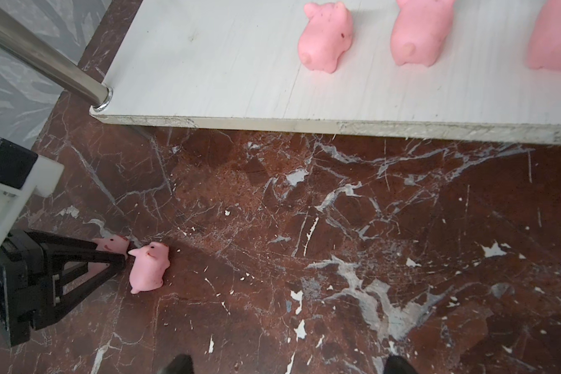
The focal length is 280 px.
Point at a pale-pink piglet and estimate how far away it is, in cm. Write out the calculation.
Location: (422, 27)
Opposite edges: (396, 18), (451, 25)
Size in pixels = sqrt((451 - 396)^2 + (25 - 18)^2) = 55 px
Actual size: about 3.1 cm
Distance from the camera = focal length * actual size / size in pixels = 280 * 3.1 / 55 = 15.8 cm
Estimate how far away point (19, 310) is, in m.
0.220
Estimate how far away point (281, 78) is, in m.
0.221
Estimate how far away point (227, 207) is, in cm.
28.6
